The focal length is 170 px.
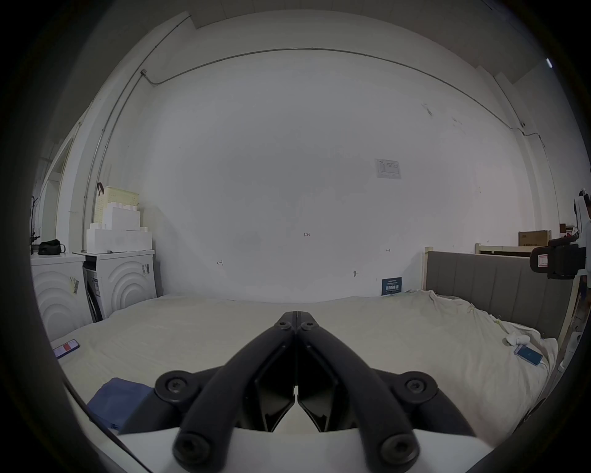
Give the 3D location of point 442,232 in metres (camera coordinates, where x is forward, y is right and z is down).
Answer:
(1.183, 1.282, -0.038)

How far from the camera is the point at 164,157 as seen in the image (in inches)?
49.29

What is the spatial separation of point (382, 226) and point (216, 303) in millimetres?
1288

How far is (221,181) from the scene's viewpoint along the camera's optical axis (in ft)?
4.036

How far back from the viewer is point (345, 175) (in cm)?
121.2

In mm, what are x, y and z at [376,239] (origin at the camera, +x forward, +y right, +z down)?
(1197, 594, 20)

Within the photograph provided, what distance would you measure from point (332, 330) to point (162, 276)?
1448 mm

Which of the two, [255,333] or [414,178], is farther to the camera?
[414,178]

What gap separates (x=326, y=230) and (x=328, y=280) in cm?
35.2

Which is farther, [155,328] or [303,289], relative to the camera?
[303,289]

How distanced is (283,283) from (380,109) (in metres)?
1.757

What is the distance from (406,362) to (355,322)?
37.1 centimetres

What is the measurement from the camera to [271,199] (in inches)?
47.98

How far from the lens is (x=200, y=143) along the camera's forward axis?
4.077ft

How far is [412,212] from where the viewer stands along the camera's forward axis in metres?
1.195

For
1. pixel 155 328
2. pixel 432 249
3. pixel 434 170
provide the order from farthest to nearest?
pixel 434 170 → pixel 432 249 → pixel 155 328

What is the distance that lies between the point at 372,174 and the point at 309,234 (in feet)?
2.214

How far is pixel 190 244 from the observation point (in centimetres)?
122.5

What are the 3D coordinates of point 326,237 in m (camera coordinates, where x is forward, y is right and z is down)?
(1.204, 0.209, 0.002)

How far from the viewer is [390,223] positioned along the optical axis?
1197mm

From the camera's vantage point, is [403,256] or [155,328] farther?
[403,256]

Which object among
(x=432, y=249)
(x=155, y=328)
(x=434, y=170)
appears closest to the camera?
(x=155, y=328)

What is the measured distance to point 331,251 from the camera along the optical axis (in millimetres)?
1200
